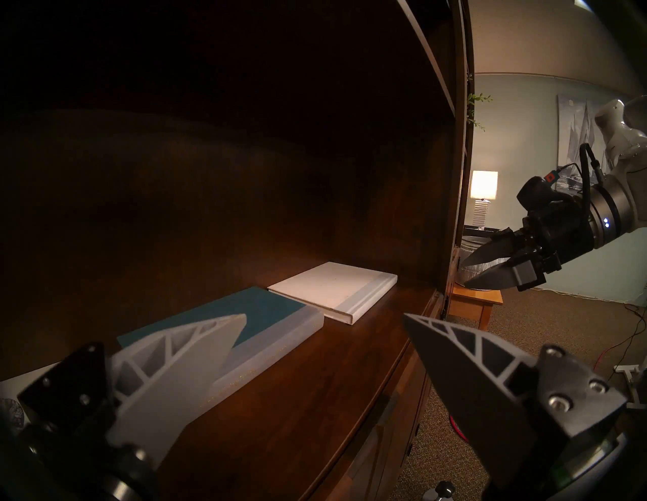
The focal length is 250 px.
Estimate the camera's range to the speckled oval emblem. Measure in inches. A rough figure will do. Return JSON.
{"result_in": null}
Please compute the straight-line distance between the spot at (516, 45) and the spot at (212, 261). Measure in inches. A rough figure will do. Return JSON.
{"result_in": 151}
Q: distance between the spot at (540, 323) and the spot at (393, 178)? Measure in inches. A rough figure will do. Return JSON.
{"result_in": 87}
